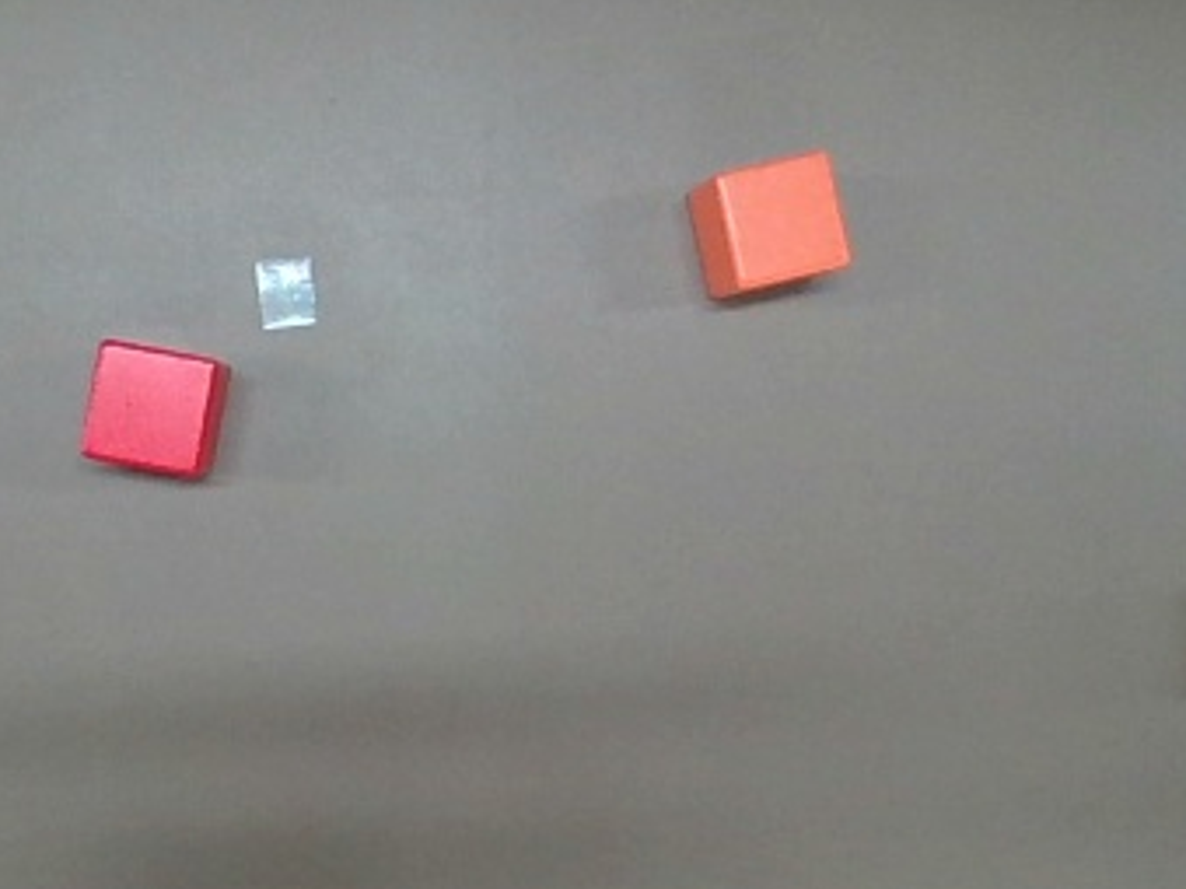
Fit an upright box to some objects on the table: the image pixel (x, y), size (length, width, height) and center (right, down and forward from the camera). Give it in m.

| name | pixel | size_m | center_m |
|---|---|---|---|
| orange cube | [764, 225] | [0.055, 0.051, 0.048] | [0.072, -0.093, 0.603] |

